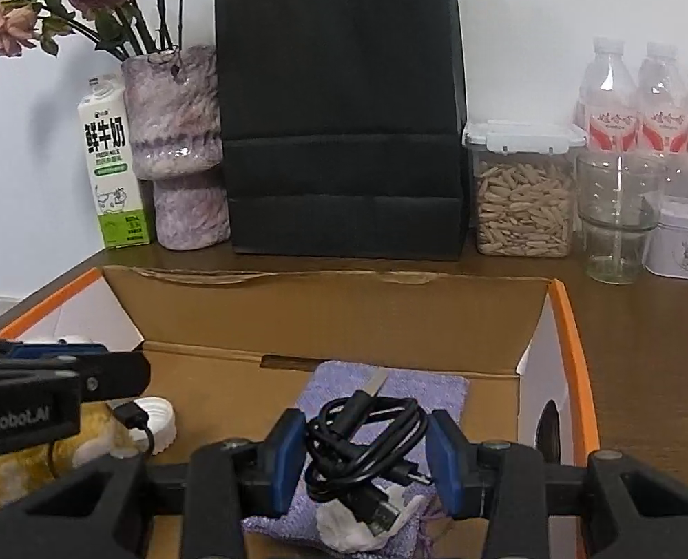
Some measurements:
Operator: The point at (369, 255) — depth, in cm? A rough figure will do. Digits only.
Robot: 53
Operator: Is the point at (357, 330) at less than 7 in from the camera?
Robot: nope
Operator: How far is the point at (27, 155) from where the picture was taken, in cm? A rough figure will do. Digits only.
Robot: 78
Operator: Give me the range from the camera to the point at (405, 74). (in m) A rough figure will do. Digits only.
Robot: 0.45
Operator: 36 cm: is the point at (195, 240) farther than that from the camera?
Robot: yep
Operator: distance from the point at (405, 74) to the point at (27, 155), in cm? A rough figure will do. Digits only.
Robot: 71
